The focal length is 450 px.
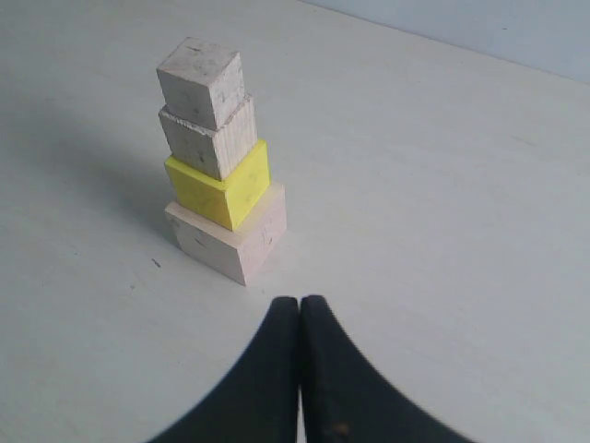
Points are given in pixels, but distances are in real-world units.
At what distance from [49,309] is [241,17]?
505 mm

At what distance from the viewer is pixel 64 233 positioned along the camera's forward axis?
0.501 meters

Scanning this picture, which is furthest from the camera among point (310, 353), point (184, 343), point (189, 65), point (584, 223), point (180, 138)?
point (584, 223)

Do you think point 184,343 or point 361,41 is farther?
point 361,41

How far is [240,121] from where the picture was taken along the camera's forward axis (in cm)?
33.1

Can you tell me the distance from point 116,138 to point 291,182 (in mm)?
234

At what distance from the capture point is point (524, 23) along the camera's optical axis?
0.587 meters

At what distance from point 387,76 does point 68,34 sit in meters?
0.491

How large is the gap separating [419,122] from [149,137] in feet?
1.122

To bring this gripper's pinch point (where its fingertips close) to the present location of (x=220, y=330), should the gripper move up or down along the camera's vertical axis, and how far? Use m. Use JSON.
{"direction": "down", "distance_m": 0.086}

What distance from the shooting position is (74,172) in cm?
55.0

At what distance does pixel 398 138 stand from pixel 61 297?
414mm

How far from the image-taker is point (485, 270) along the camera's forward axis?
17.93 inches

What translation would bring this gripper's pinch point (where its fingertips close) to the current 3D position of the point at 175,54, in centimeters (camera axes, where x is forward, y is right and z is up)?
(18.0, -7.9, 13.2)

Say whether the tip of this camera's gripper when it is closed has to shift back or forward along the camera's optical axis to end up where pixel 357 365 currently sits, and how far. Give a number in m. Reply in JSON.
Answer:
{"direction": "back", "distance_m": 0.039}

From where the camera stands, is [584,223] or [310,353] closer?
[310,353]

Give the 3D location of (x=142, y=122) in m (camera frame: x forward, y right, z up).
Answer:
(0.593, -0.196, 0.106)

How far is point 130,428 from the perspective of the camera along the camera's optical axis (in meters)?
0.385

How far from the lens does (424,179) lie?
1.717 feet

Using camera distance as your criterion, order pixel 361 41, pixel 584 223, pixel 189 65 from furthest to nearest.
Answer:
pixel 361 41 > pixel 584 223 > pixel 189 65

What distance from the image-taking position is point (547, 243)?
1.546 ft

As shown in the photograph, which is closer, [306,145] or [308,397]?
[308,397]

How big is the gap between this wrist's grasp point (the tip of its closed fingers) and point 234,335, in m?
0.325

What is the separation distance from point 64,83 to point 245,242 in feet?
1.385

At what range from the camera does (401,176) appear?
0.527 m

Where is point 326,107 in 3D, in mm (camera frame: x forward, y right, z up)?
(597, 44, 127)

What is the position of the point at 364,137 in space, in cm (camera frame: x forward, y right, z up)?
(56.4, 8.8, 8.2)
